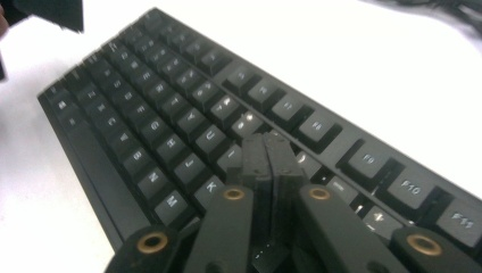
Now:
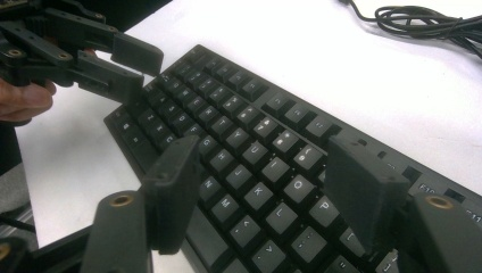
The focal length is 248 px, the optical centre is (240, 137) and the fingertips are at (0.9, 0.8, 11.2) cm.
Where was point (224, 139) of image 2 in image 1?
[175, 122]
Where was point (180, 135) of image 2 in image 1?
[125, 117]
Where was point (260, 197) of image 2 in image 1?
[213, 194]
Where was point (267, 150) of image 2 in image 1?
[225, 136]
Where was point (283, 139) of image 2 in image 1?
[245, 122]
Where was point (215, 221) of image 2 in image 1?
[157, 223]
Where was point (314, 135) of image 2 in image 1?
[281, 119]
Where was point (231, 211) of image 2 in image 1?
[178, 211]
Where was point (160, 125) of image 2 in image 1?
[102, 104]
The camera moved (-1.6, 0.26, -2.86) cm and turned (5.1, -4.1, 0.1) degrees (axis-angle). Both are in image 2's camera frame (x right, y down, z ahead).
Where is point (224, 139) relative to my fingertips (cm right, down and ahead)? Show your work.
Match in image 1: (175, 122)
Lens distortion: small
With the camera's turn undone = (175, 122) rotated by (-5.1, 4.1, -0.1) degrees = (194, 144)
Shift in x = 194 - 224 = -30 px
Pixels from centre = 194 - 240 = -46 px
Depth = (focal length * move right - pixels from centre * move ahead) / shift = (248 * (-1.6) - (-46) * (-2.86)) / (-30) = (-396.8 - 131.56) / (-30) = -528.36 / (-30) = 17.6 cm
Right of the camera = (x - centre x) * depth / focal length = (224 - 240) * 17.6 / 248 = -1.1 cm
Down from the camera = (y - centre y) * depth / focal length = (139 - 137) * 17.6 / 248 = 0.1 cm
Offset = (right, down, depth) - fingertips = (-1.1, 0.1, 17.6) - (0.9, 0.8, 11.2) = (-2.0, -0.7, 6.4) cm
Would the fingertips close on that exact spot? no
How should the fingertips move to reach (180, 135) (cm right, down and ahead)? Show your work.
Match in image 1: (125, 117)
Lens distortion: small
With the camera's turn undone = (125, 117) rotated by (-5.1, 4.1, -0.1) degrees = (146, 140)
Shift in x = 146 - 180 = -34 px
Pixels from centre = 146 - 240 = -94 px
Depth = (focal length * move right - pixels from centre * move ahead) / shift = (248 * (-1.6) - (-94) * (-2.86)) / (-34) = (-396.8 - 268.84) / (-34) = -665.64 / (-34) = 19.6 cm
Right of the camera = (x - centre x) * depth / focal length = (180 - 240) * 19.6 / 248 = -4.7 cm
Down from the camera = (y - centre y) * depth / focal length = (135 - 137) * 19.6 / 248 = -0.2 cm
Offset = (right, down, depth) - fingertips = (-4.7, -0.2, 19.6) - (0.9, 0.8, 11.2) = (-5.6, -1.0, 8.4) cm
Would the fingertips close on that exact spot? no
